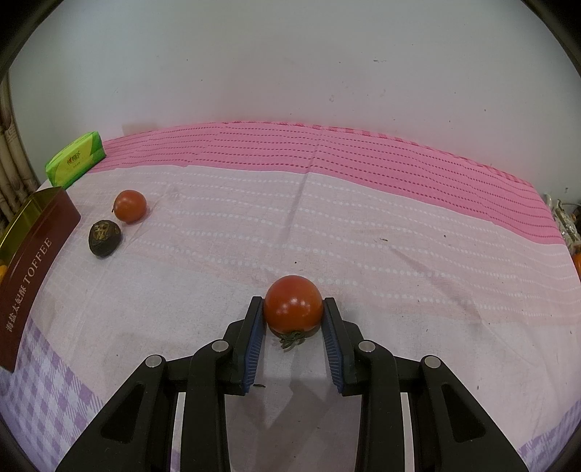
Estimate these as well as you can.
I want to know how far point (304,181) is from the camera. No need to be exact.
Roughly 22 centimeters.

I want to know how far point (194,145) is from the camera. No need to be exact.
Roughly 28 centimeters.

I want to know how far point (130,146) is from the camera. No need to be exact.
Roughly 32 centimeters.

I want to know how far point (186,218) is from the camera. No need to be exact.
Roughly 18 centimeters.

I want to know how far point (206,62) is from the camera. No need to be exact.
Roughly 26 centimeters.

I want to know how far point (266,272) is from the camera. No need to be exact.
Roughly 15 centimeters.

